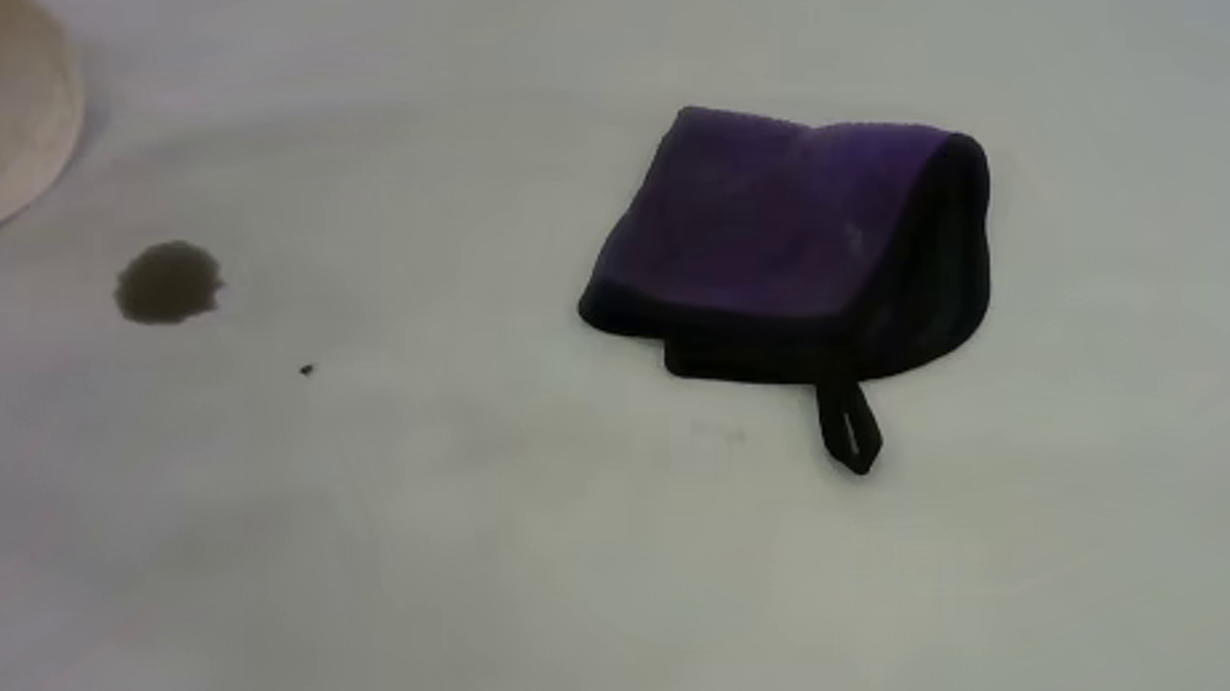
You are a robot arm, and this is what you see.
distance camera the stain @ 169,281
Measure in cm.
~58.4 cm
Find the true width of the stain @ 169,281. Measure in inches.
~1.4 in
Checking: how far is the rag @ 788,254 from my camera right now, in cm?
~57.9 cm
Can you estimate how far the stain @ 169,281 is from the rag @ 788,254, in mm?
~221 mm
